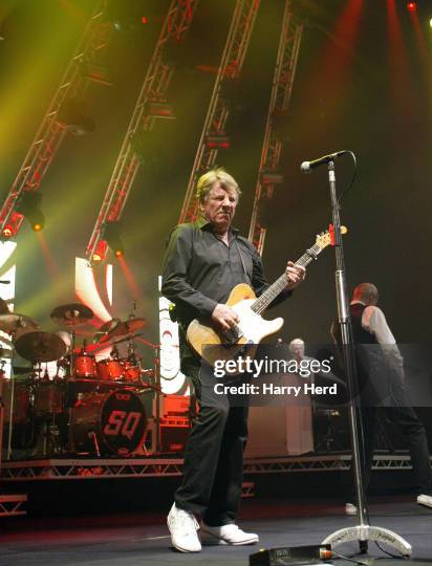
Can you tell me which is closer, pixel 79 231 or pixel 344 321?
pixel 344 321

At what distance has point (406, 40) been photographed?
10976 mm

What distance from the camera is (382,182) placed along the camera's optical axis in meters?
11.0

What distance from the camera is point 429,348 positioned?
955cm

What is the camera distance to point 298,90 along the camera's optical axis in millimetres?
11927

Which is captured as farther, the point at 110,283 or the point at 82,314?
the point at 110,283

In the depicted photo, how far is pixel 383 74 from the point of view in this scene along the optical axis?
11.2 meters

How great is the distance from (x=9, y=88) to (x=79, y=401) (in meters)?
4.87

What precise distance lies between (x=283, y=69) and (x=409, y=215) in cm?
349

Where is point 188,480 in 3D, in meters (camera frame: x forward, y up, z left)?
(3.04, -0.89, 0.12)

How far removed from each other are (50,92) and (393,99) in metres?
5.55

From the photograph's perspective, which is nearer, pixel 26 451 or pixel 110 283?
pixel 26 451

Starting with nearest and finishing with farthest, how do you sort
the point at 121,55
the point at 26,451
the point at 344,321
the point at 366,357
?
the point at 344,321 < the point at 366,357 < the point at 26,451 < the point at 121,55

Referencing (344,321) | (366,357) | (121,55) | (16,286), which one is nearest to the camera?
(344,321)

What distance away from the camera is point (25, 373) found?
799 cm

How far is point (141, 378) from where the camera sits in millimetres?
8628

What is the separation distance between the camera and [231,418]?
3263 mm

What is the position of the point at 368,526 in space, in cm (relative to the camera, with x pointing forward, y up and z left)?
(258, -93, -58)

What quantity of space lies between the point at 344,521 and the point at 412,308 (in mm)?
6283

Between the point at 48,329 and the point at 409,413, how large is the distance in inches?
236

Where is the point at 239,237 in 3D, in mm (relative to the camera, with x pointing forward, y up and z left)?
(3573, 243, -126)

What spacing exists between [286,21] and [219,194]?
30.2 ft

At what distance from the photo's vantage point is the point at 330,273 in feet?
36.9
